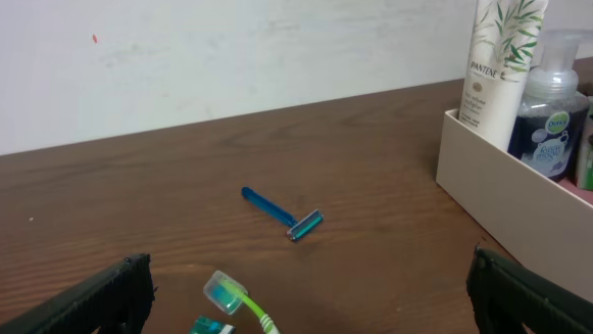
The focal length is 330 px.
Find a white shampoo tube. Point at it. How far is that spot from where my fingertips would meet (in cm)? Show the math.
Where the fingertips would meet: at (300, 268), depth ≈ 9.5 cm
White shampoo tube: at (510, 8), depth ≈ 26.2 cm
Forward = object depth - fingertip depth = 26.2 - 9.5 = 16.7 cm
Right of the fingertips ≈ 16.6 cm
Down from the fingertips ≈ -14.7 cm
Distance = sqrt(forward^2 + right^2 + down^2) = sqrt(16.7^2 + 16.6^2 + (-14.7)^2) = 27.8 cm
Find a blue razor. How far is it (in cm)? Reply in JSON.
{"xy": [299, 230], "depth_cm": 33.4}
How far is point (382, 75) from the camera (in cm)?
62.4
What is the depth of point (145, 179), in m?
0.46
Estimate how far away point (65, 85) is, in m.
0.53
